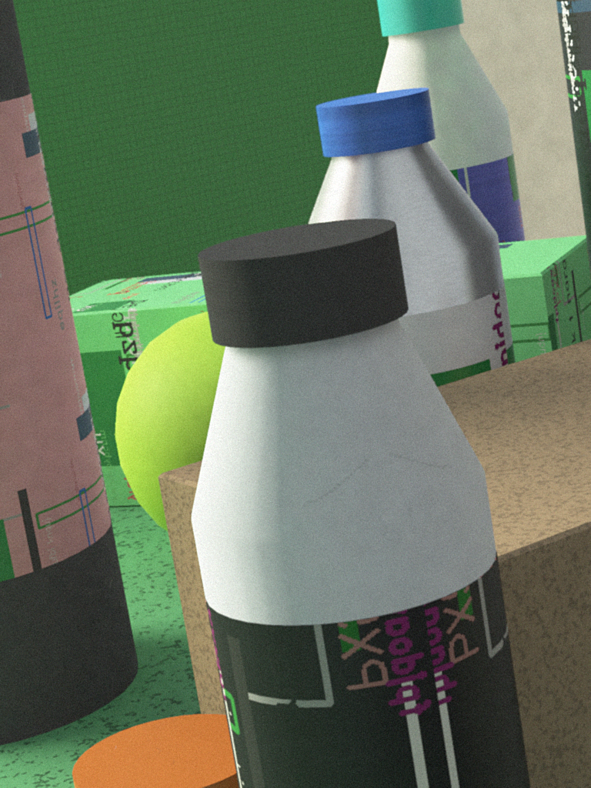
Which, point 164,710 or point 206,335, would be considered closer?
point 164,710

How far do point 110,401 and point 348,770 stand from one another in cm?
37.4

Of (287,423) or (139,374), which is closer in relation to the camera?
(287,423)

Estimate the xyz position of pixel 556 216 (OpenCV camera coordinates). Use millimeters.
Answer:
(508, -345, 3682)

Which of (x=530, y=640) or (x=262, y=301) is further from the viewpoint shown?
(x=530, y=640)

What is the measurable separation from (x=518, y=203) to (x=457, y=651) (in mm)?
432

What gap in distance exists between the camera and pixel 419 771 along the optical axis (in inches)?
10.95

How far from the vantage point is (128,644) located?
19.07 inches

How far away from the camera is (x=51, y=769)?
1.435 feet

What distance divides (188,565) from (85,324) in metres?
0.240

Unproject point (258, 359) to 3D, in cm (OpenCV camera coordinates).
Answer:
(-0.5, -0.5, 27.6)

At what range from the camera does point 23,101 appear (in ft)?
1.485

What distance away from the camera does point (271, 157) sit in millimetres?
3590

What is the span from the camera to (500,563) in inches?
12.55

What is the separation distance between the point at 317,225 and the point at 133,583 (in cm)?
28.8

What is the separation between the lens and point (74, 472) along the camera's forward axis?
463 mm

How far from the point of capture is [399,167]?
488mm

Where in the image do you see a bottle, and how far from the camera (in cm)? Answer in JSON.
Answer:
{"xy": [345, 530], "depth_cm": 27.0}
